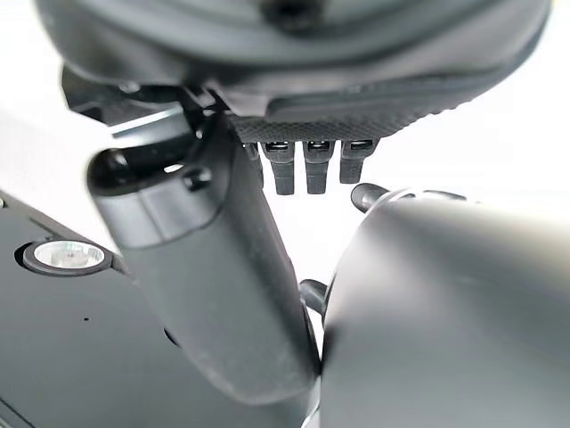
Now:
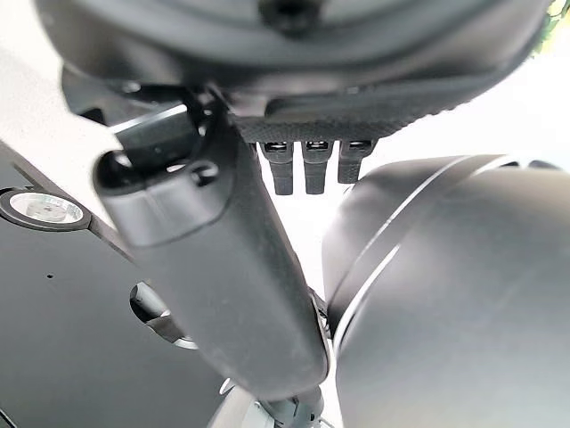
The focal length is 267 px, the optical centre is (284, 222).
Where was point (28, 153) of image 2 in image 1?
[42, 206]
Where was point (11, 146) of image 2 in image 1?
[25, 201]
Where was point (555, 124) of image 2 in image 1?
[541, 94]
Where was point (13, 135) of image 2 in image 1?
[26, 191]
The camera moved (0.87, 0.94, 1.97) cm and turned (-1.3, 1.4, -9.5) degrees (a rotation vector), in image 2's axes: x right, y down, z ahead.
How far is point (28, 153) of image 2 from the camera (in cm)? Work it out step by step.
In image 1: (42, 206)
Lens distortion: small
With the camera's turn undone = (42, 206) rotated by (1.3, -1.4, 9.5) degrees = (36, 158)
Shift in x = 36 - 28 = 8 px, too small to triangulate
Depth: about 76.7 cm
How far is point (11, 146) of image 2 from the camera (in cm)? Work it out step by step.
In image 1: (25, 201)
Lens distortion: small
With the camera's turn undone = (25, 201) rotated by (1.3, -1.4, 9.5) degrees = (19, 150)
Shift in x = 19 - 11 = 8 px, too small to triangulate
Depth: about 78.0 cm
